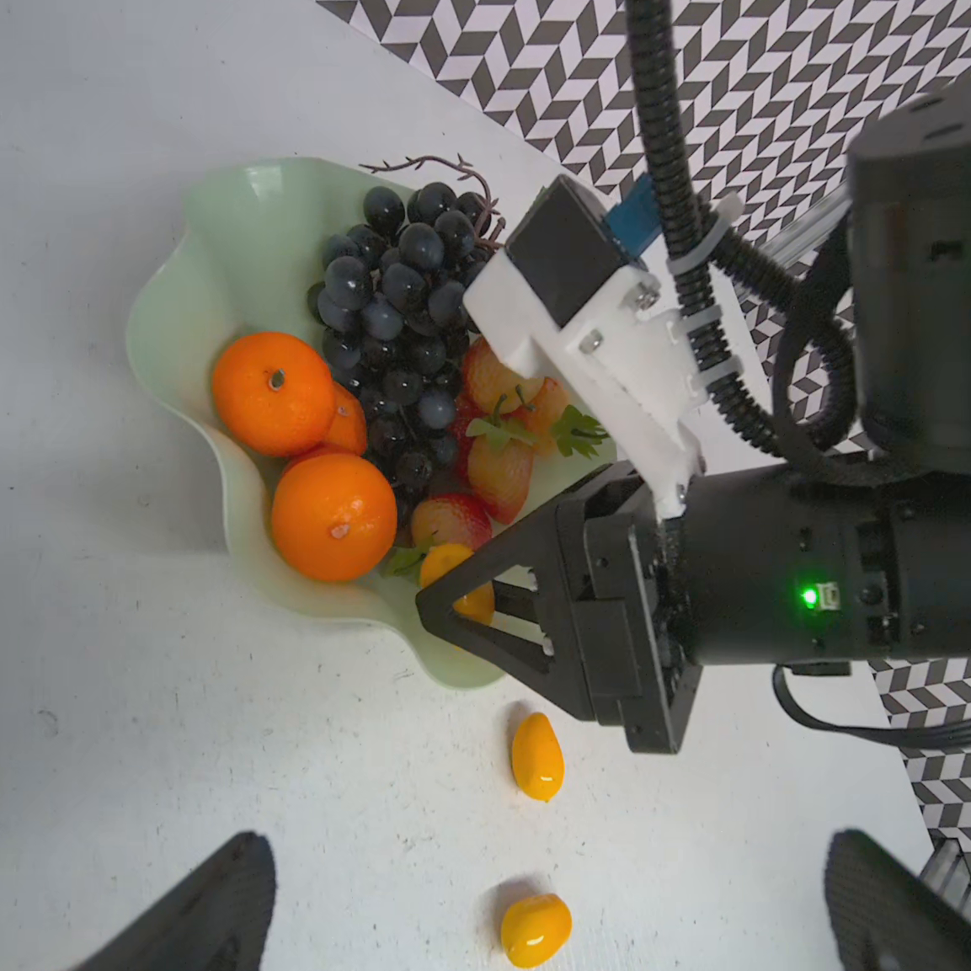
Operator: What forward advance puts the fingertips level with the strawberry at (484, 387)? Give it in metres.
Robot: 0.198
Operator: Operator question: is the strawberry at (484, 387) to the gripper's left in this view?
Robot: yes
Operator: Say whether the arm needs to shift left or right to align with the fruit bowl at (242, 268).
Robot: left
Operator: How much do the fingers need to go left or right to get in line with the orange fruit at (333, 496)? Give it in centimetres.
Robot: left: 6.4
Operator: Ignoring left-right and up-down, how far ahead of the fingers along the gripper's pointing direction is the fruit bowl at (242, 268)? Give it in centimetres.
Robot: 18.0
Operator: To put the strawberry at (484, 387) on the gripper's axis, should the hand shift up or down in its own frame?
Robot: up
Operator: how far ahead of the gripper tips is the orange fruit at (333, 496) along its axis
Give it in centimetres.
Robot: 11.5
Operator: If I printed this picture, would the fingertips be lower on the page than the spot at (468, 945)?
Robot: no
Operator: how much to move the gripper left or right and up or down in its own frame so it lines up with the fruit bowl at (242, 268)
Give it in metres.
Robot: left: 0.109, up: 0.071
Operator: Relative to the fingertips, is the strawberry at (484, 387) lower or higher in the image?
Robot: higher
